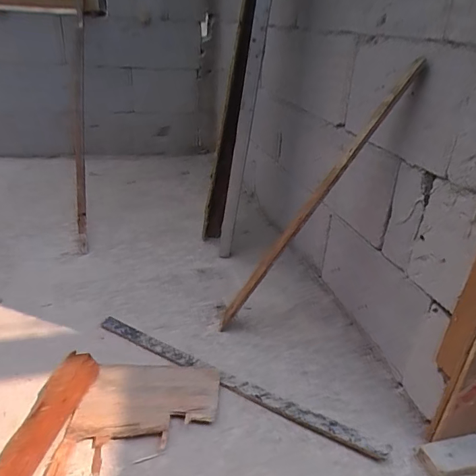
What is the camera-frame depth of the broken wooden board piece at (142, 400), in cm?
76.7
